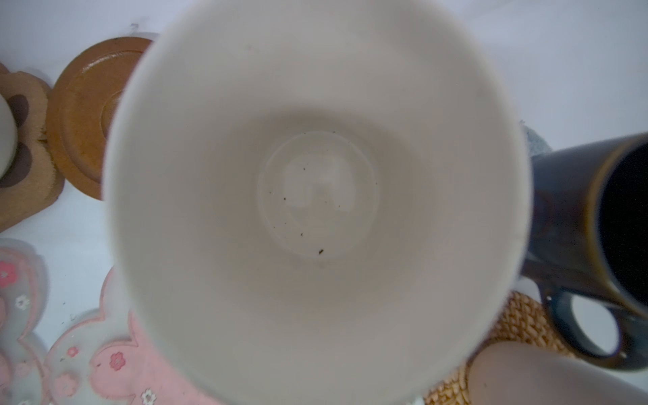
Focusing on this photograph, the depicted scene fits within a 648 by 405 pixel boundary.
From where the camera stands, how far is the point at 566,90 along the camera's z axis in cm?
16.9

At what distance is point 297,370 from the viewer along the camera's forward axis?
0.206ft

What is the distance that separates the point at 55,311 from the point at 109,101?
0.470 feet

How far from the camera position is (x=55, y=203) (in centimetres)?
16.4

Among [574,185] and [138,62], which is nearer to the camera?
[574,185]

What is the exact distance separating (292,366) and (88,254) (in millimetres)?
183

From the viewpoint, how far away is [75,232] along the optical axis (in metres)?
0.162

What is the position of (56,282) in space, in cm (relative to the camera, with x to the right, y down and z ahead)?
(-18.3, 6.1, 16.0)

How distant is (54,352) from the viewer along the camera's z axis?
0.156 m

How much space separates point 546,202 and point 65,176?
27.3cm

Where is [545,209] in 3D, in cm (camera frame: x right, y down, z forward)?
(9.4, 0.7, 9.2)

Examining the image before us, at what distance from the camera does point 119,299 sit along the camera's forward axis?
0.158 meters

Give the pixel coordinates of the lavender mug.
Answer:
[316, 196]

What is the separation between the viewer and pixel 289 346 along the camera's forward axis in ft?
0.232

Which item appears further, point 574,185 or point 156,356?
point 156,356

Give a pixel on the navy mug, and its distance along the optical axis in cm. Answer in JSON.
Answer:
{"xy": [568, 228], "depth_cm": 8.3}

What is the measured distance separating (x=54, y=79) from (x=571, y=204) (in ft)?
1.024
